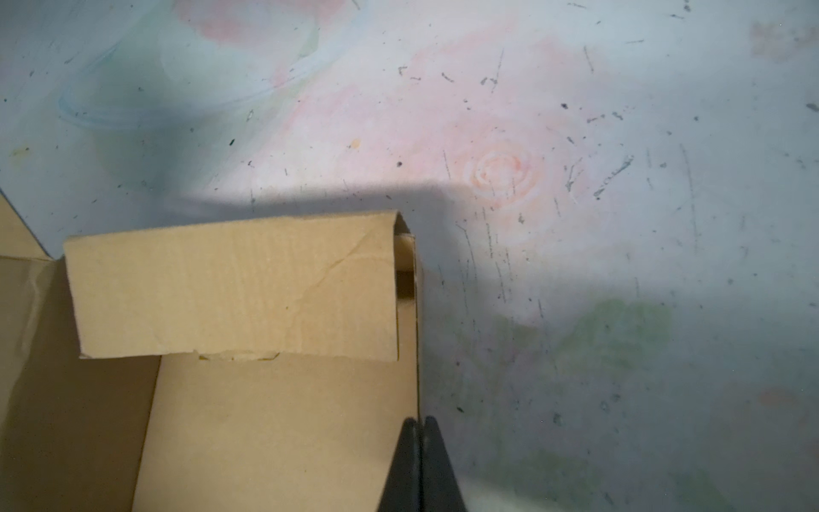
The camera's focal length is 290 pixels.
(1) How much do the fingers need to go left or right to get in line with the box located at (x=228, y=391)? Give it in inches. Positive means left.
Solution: +3.8
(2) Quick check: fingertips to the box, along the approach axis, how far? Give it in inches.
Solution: 1.8
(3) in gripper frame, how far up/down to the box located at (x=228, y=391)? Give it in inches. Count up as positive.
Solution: -1.3
